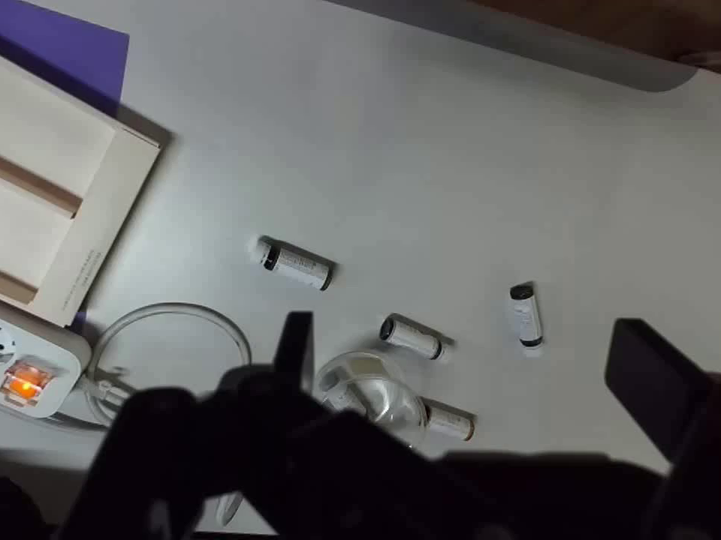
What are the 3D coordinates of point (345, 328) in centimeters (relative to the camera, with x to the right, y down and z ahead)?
(-1.6, 6.1, 56.4)

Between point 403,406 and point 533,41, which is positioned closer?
point 533,41

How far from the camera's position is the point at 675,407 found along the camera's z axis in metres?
0.129

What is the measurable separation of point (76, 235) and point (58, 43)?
0.153 m

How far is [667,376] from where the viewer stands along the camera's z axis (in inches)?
5.13

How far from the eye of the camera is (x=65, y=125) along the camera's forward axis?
453 mm

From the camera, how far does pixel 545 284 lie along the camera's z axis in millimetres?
589

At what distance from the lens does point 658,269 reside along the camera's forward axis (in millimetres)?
608

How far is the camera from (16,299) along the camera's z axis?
0.476m

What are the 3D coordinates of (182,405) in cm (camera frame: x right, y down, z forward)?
(-3.4, 2.6, 10.6)

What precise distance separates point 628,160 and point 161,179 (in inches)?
17.89

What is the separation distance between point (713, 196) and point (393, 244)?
1.156ft

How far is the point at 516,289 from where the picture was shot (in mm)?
578

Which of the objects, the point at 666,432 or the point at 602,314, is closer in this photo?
the point at 666,432

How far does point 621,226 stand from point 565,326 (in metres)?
0.123

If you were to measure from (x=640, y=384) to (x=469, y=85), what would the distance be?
41.7 cm

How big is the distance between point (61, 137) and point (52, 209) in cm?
6.1

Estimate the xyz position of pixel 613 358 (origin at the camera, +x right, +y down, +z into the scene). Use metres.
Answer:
(0.073, 0.026, 0.160)

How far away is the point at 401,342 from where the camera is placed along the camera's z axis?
56.2 cm

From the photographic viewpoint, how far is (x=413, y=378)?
0.597 metres

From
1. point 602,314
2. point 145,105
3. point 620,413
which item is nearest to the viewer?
point 145,105

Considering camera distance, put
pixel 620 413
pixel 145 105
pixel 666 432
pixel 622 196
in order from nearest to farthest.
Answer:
pixel 666 432, pixel 145 105, pixel 622 196, pixel 620 413

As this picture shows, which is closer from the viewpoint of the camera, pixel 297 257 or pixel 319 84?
pixel 319 84
